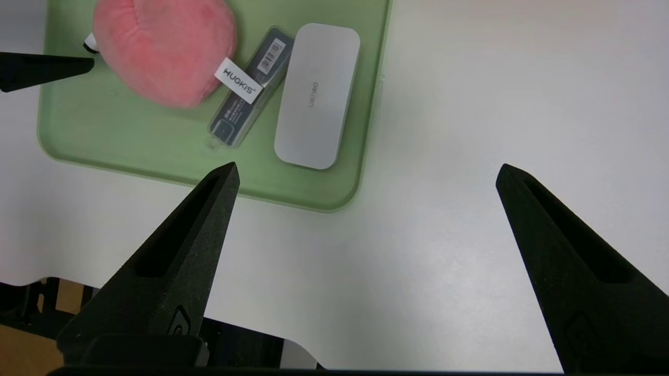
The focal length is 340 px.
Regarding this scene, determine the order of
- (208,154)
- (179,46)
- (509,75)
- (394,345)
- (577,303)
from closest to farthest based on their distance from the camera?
(577,303) < (179,46) < (509,75) < (394,345) < (208,154)

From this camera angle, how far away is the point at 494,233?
315 mm

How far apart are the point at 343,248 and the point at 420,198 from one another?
90 millimetres

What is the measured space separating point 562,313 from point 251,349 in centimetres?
48.5

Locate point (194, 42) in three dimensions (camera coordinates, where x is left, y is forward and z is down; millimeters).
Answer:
(121, 285, -126)

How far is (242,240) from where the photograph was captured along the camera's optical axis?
0.36 m

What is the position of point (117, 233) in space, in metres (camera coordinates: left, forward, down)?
(0.253, 0.388, 0.050)

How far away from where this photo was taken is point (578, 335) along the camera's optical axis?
0.07m

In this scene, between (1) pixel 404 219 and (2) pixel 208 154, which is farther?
(2) pixel 208 154

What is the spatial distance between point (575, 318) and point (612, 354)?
0.01m

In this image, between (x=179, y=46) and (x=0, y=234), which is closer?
(x=179, y=46)

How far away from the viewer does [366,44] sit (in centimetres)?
32.8

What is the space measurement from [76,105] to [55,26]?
0.311 ft

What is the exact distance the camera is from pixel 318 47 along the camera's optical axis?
0.31 m

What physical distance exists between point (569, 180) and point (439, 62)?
159 millimetres

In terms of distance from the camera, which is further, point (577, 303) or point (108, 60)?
point (108, 60)

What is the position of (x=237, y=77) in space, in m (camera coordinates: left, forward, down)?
(0.093, 0.313, -0.105)

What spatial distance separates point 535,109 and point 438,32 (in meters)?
0.11

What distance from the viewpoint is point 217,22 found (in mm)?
289

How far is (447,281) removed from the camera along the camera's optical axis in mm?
325

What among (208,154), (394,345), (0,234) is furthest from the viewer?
(0,234)

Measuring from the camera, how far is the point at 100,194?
390 mm

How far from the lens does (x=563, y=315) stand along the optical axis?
81 mm
